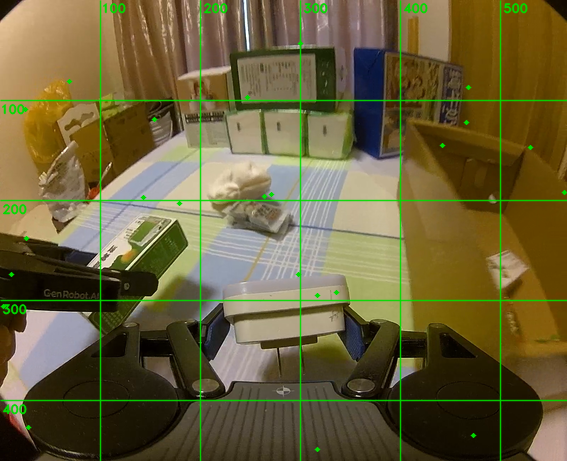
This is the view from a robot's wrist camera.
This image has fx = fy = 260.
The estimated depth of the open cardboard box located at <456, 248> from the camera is 0.139 metres.
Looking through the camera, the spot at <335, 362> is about 0.203 metres away.
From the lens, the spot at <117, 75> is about 1.369 metres away.
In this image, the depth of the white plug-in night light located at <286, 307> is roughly 0.106 metres.
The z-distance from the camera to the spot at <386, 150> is 0.479 metres.
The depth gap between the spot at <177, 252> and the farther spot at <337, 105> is 0.221 metres.
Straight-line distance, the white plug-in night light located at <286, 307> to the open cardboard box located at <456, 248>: 0.113 metres.
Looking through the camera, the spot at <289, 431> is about 0.043 metres away.
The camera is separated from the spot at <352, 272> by 0.281 metres.
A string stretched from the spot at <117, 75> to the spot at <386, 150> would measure 1.979 metres.
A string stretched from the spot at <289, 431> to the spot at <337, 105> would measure 0.518 metres.
